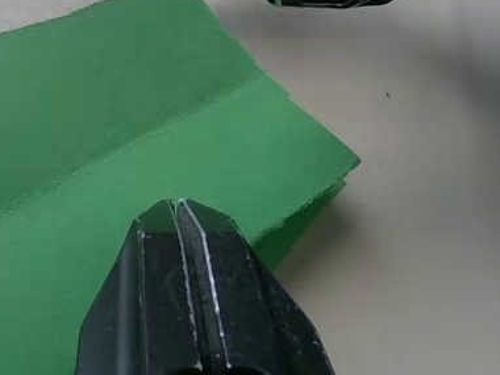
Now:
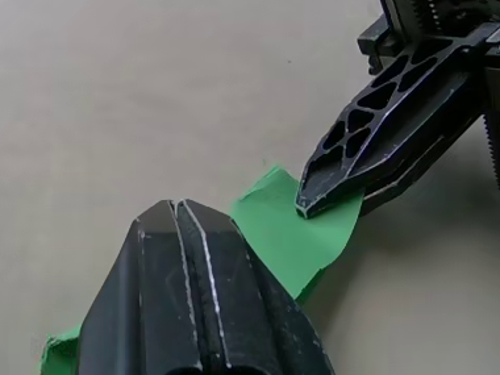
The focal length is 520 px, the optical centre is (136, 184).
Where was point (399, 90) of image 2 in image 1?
moved
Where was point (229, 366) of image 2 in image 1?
on the gripper
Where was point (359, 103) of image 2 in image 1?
moved
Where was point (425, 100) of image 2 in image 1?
moved
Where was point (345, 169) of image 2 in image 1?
moved
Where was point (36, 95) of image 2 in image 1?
out of view
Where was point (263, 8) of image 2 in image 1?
out of view
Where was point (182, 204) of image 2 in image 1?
on the gripper
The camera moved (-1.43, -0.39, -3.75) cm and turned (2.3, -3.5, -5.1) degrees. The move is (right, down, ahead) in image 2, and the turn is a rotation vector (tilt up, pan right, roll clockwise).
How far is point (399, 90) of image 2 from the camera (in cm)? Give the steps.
Match in image 1: it moved, so can't triangulate
Depth ≈ 16.7 cm
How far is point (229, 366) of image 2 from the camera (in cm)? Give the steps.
Match in image 1: it moves with the camera, so can't triangulate
Depth ≈ 5.9 cm
